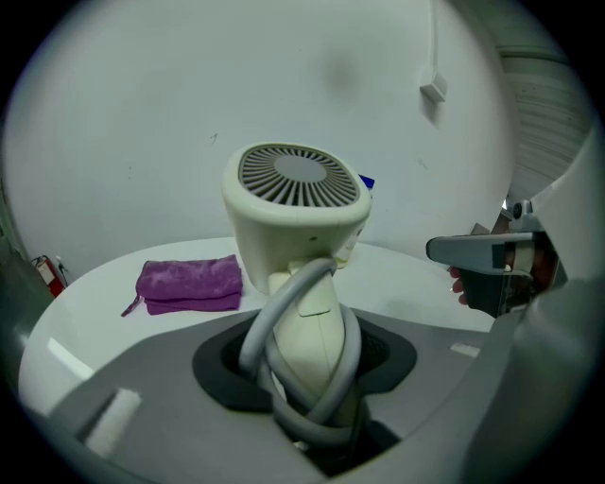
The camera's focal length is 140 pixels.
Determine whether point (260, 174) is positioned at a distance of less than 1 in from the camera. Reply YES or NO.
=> NO.
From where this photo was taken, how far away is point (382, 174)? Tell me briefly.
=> Looks like 14.1 in.
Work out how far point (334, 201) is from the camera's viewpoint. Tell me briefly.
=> 3.0 in, roughly.
